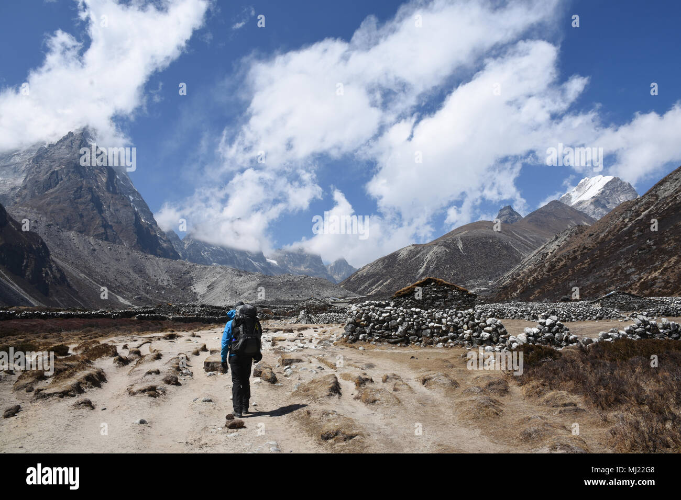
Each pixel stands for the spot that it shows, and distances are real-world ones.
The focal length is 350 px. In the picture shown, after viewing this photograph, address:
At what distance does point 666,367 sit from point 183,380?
530 inches

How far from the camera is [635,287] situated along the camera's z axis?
1837 inches

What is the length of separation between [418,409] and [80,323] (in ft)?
139

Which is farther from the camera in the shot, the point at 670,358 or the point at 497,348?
the point at 497,348

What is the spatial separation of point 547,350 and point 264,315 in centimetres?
5009

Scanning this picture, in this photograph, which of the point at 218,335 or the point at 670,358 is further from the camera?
the point at 218,335

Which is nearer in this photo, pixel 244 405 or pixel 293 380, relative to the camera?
pixel 244 405

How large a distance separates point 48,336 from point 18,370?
21861mm

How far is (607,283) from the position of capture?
2095 inches

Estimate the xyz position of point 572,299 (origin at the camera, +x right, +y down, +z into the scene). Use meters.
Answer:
(34.68, 7.49, 52.34)

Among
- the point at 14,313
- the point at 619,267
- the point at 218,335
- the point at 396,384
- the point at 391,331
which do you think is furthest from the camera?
the point at 619,267

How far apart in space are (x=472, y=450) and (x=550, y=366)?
19.5 feet

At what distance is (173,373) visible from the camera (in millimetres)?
11617

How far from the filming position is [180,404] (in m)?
8.91

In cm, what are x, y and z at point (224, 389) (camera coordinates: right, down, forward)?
(-355, 427, 1070)

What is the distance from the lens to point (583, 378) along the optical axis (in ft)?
28.8

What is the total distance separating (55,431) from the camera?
6.48m

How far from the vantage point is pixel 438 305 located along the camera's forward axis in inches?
898

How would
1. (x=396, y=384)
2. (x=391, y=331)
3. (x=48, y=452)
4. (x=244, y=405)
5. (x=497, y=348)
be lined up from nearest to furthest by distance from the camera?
(x=48, y=452)
(x=244, y=405)
(x=396, y=384)
(x=497, y=348)
(x=391, y=331)

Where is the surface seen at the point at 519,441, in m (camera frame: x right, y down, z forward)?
(3.19, 3.42, 6.23)

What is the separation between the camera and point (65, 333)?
31422 millimetres

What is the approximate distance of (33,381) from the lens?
31.7 ft
